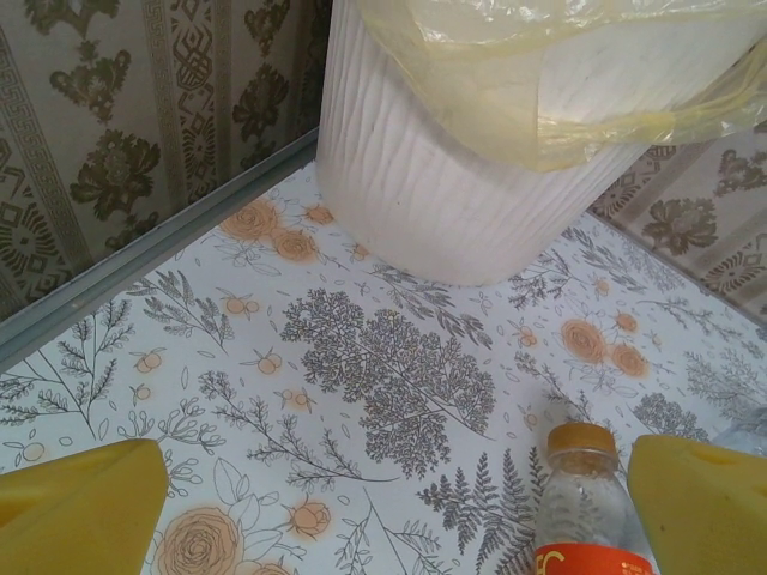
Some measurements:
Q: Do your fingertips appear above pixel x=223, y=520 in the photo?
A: yes
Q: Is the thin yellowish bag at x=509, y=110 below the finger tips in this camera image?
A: no
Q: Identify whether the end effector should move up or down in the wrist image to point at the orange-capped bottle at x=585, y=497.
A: down
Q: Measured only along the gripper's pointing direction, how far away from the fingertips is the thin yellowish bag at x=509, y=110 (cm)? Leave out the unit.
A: 12.4
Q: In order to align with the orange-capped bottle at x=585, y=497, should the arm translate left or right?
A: right
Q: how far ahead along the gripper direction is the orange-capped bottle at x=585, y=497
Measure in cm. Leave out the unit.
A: 11.3
